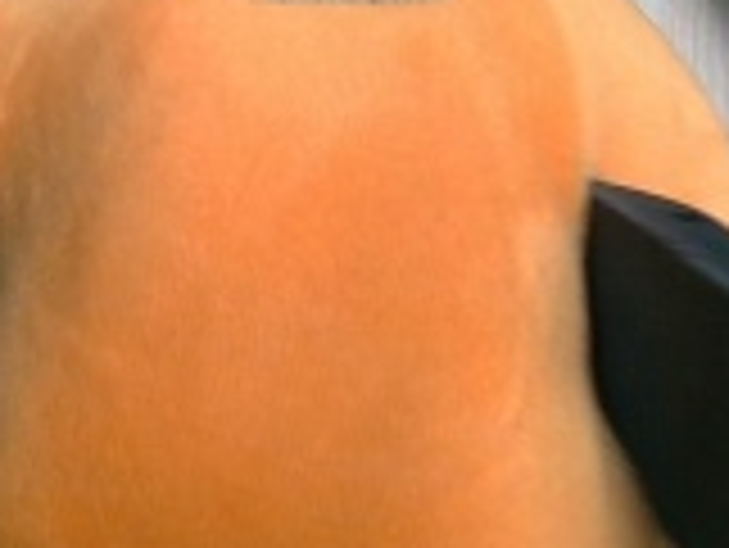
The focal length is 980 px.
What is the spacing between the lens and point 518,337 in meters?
0.095

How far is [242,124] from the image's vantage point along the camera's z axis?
9.2 centimetres

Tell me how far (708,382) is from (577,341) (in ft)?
0.055

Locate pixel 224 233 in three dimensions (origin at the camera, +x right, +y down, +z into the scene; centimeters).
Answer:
(-1.3, -0.4, 8.9)

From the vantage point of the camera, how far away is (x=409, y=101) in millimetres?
99

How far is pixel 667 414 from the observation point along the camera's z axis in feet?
0.295

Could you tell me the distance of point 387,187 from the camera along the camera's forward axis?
9.5 cm

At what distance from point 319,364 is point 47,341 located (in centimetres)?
2.4

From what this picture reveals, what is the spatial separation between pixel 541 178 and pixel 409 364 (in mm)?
26

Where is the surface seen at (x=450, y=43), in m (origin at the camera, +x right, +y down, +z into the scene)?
(0.009, -0.025, 0.107)

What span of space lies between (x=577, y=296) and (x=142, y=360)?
0.142 ft

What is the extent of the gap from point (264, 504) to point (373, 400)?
0.51 inches

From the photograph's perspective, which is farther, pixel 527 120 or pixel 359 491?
pixel 527 120

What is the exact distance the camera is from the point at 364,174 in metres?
0.094

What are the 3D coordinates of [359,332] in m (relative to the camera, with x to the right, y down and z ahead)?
(-0.001, 0.005, 0.090)

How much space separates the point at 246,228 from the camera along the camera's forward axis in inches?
3.51

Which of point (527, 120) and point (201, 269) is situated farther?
point (527, 120)

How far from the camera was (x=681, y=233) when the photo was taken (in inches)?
3.67

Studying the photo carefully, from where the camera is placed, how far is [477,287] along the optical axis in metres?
0.095

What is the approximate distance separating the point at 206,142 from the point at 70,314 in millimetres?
20
